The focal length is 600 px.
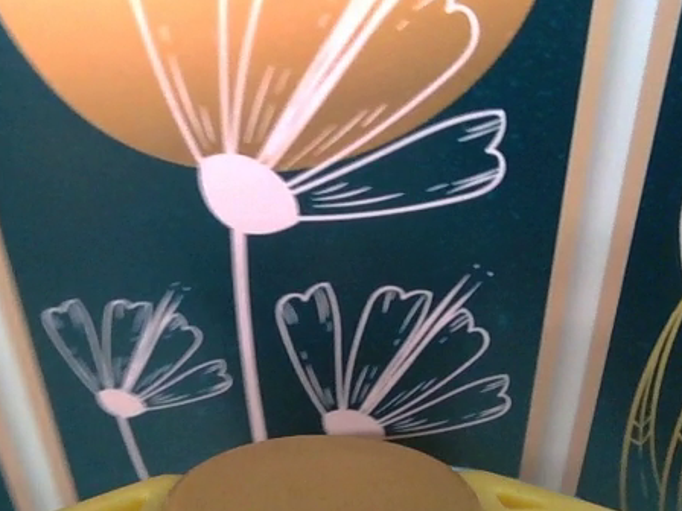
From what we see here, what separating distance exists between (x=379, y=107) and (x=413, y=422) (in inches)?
8.00

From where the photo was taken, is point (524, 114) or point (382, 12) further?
point (524, 114)

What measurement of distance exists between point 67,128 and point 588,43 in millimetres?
259

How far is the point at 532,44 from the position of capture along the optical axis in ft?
0.982

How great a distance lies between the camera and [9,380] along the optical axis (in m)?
0.354

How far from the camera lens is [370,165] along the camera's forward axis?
1.040 ft

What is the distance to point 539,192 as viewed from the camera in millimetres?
331

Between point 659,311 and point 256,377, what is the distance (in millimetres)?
247

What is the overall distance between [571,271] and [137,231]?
9.67 inches

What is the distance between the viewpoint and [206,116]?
0.984ft

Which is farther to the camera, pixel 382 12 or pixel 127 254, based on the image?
pixel 127 254

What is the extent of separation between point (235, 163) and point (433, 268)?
125mm

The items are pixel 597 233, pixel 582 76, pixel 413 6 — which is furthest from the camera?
pixel 597 233

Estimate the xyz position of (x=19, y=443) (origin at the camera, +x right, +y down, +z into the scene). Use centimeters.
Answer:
(-21.0, 12.3, 37.4)

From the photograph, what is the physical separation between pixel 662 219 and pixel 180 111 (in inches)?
10.52

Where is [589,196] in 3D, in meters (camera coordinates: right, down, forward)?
(0.134, -0.031, 0.334)

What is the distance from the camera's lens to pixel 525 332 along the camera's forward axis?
36.8 centimetres

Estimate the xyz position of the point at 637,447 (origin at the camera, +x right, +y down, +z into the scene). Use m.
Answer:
(0.202, 0.132, 0.414)

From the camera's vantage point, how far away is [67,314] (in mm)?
339

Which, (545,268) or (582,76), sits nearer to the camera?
(582,76)

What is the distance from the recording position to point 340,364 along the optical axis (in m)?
0.367

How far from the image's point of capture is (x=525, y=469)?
0.415 m

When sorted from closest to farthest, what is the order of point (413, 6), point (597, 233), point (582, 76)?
point (413, 6) < point (582, 76) < point (597, 233)
